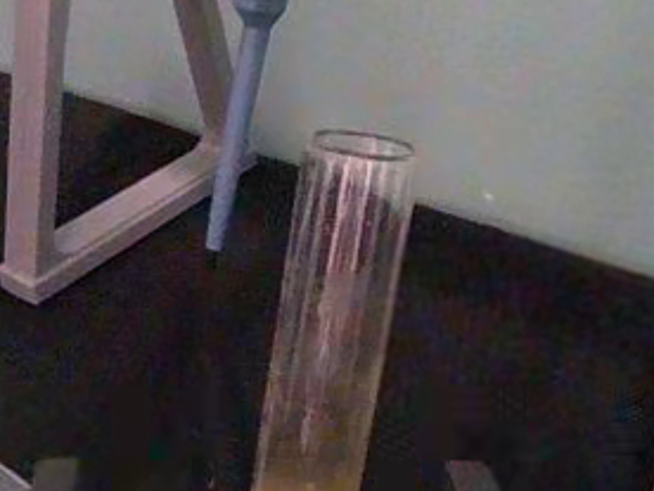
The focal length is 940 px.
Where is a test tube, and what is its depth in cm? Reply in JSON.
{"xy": [354, 200], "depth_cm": 13.4}
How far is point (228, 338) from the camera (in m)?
0.394
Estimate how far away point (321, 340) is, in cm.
14.1
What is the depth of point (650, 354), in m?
0.368
